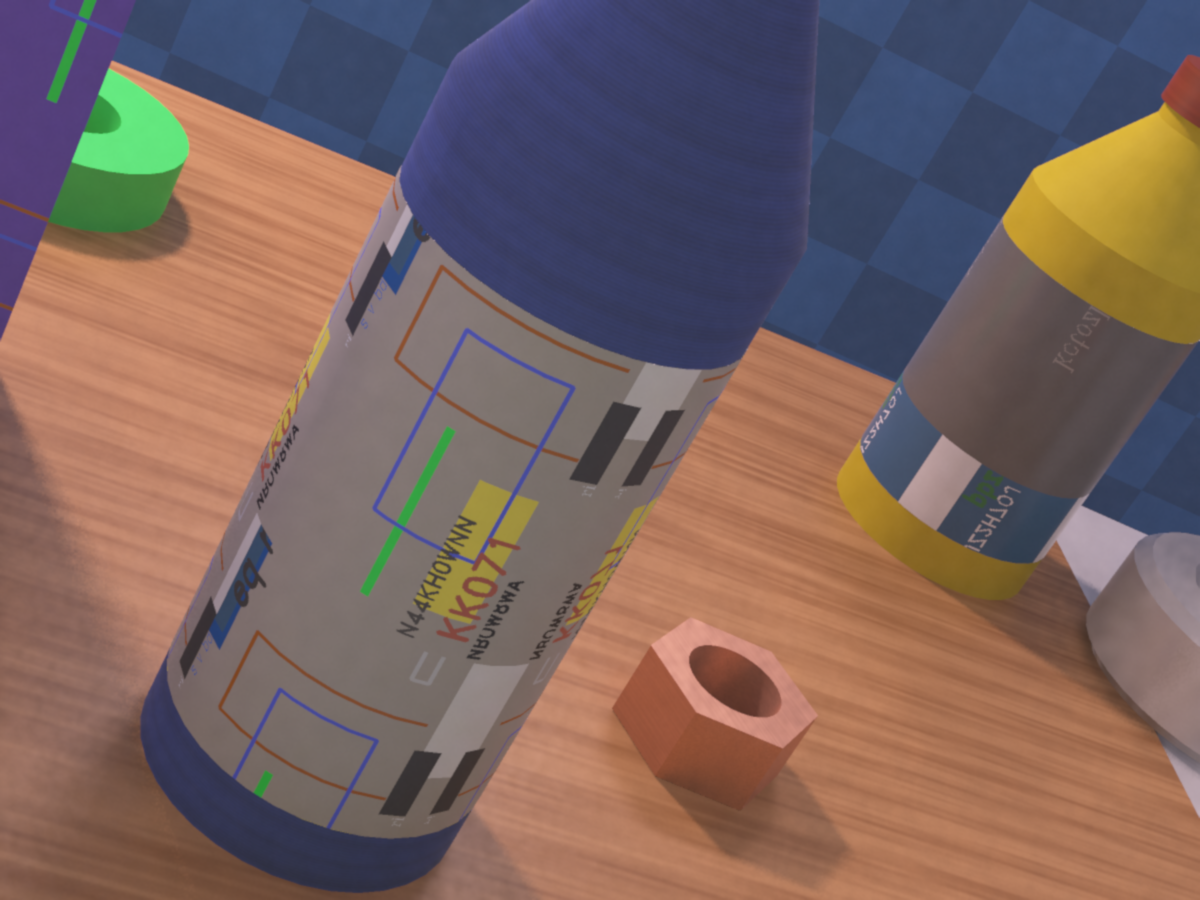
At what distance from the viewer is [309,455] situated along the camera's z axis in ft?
1.15

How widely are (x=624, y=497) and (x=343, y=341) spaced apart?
0.181 ft

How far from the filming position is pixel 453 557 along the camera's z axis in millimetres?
343

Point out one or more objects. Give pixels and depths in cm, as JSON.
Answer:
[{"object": "nut", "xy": [705, 728], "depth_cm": 45.5}]

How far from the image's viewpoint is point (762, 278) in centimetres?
33.0

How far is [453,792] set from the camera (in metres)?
0.38

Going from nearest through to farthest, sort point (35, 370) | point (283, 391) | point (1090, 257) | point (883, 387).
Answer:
point (35, 370) → point (283, 391) → point (1090, 257) → point (883, 387)

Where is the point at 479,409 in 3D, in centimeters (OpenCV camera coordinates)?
(-2.0, -0.7, 33.1)

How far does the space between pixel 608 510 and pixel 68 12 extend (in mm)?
127

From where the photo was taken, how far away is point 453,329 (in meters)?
0.33

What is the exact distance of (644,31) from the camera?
31.5 centimetres

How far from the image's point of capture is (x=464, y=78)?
1.078 feet

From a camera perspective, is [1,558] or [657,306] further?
[1,558]

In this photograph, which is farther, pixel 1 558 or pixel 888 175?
pixel 888 175

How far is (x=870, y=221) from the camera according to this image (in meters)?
0.99

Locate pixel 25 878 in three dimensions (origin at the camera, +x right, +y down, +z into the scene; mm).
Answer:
(-99, 74, 348)

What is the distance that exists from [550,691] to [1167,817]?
19.9cm

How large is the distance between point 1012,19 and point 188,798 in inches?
26.66
